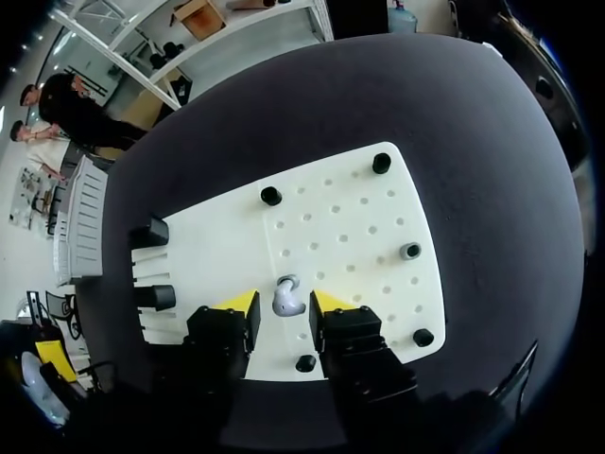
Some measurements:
How far away from the viewer does the spot at x=195, y=272 sit in centimeters?
around 15.5 cm
camera to the spot at x=330, y=357 distance pls
Answer in centimeters.
around 6.5 cm
Is the distance from the camera to the spot at x=408, y=297 greater than the distance to the spot at x=351, y=92? Write 1 for yes and 0 for no.
0
Give me the range from the camera to the spot at x=390, y=236. Answer in centimeters.
around 11.8 cm
what depth is the spot at x=323, y=350 at
Answer in centimeters.
around 7.1 cm
For the log: distance between the spot at x=195, y=272 and the spot at x=408, y=297 in centimeters?
around 16.6 cm
How far are the spot at x=390, y=236 and the spot at x=330, y=357 from each other in centimeters?
around 8.4 cm
